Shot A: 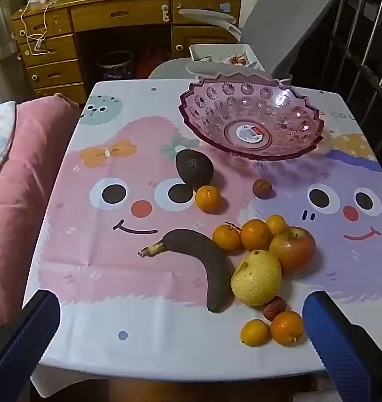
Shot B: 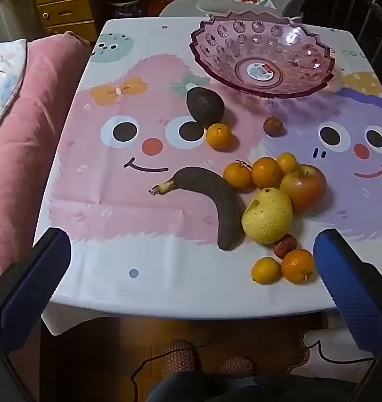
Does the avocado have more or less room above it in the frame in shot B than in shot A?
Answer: less
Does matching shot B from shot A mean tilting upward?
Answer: no
